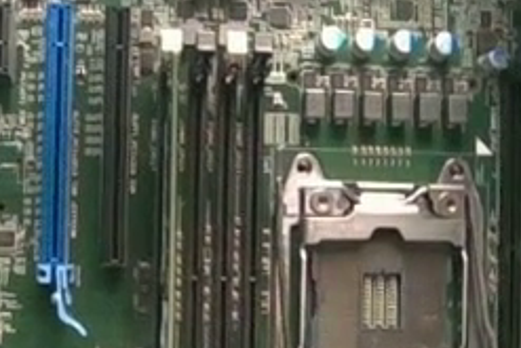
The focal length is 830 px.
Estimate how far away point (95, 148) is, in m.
0.295
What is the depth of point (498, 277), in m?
0.302
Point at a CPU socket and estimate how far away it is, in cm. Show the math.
Position in the image: (380, 292)
Opposite edges: (277, 299), (484, 299)
Size in the image = 484 - 277 = 207 px
True size ≈ 7.5 cm
Distance from the camera = focal length · true size / size in the image = 830 · 7.5 / 207 = 30.1 cm
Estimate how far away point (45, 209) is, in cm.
28.6
